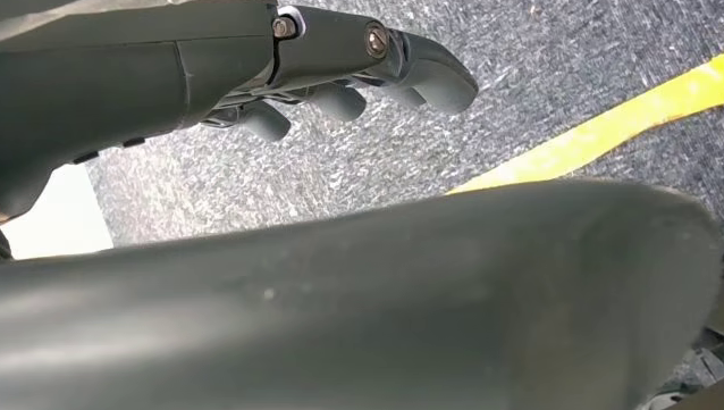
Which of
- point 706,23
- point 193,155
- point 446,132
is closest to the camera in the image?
point 706,23

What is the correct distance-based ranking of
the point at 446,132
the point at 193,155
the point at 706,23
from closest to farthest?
the point at 706,23 → the point at 446,132 → the point at 193,155

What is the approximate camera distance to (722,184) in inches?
23.41

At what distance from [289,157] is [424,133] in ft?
1.070

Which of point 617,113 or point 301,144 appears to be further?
point 301,144

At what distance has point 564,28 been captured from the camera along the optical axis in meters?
0.661

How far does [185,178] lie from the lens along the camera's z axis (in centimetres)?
127.2

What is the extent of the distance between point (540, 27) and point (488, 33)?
0.073 m

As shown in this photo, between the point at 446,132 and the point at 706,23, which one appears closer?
the point at 706,23

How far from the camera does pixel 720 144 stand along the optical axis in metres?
0.589

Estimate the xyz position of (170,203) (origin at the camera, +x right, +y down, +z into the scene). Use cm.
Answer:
(-54.0, -0.3, 134.8)

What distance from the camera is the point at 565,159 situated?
2.265 ft

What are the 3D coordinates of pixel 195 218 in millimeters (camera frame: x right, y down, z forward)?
(-446, 36, 1284)

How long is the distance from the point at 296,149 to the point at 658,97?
0.628 meters

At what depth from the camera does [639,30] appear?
0.613m

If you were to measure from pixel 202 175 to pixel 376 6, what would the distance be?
63.8 centimetres

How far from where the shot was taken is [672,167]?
0.619m

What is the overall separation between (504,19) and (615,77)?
16.9cm

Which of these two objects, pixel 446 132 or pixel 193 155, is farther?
pixel 193 155

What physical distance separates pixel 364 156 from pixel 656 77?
1.507 ft

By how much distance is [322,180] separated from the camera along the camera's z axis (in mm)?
980

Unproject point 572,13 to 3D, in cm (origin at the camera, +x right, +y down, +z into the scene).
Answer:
(27.0, -24.7, 65.2)

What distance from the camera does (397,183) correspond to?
0.874 meters
